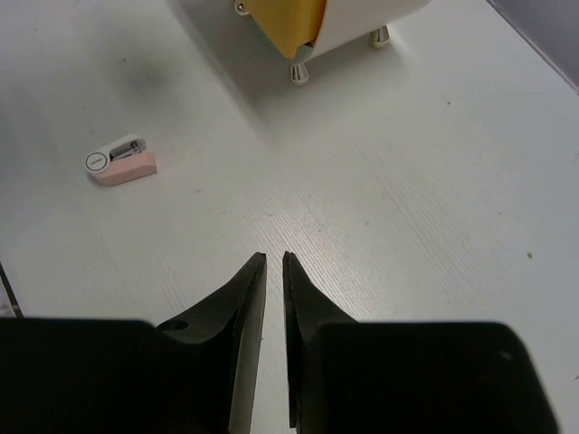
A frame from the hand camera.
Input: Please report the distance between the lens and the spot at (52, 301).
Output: 34.2 cm
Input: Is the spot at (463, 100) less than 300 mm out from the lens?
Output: no
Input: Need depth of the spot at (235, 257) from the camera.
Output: 36.8 cm
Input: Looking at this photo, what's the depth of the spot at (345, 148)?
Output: 41.8 cm
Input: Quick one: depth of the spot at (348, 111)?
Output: 43.4 cm
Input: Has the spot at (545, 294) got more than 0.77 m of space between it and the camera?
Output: no
